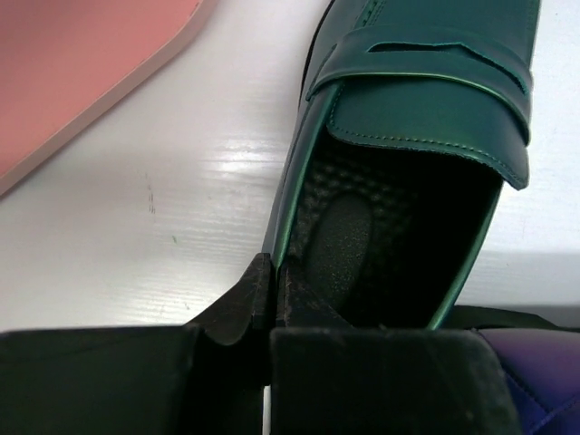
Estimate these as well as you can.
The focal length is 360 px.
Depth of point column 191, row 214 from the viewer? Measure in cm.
22.0 centimetres
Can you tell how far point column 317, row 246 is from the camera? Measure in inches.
7.4 inches
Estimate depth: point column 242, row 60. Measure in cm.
21.0 centimetres
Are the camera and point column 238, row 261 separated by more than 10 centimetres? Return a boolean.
true
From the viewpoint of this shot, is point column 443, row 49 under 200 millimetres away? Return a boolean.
true
